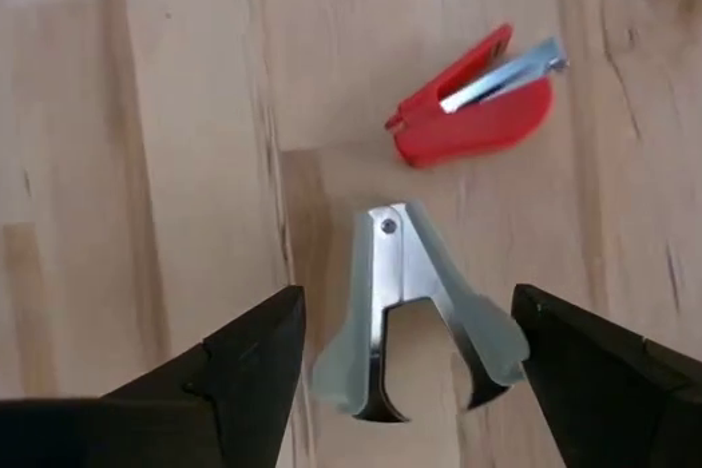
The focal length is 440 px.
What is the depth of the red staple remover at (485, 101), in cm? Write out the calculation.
Physical span ≈ 4.6 cm
Endpoints: (408, 161), (559, 45)
Span in the image = √((559 − 408)² + (161 − 45)²) = 190 px
Distance = focal length × physical span / span in the image = 440 × 4.6 / 190 = 10.7 cm
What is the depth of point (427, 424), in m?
0.128
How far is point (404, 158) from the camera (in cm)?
11.2
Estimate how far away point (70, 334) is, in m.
0.144
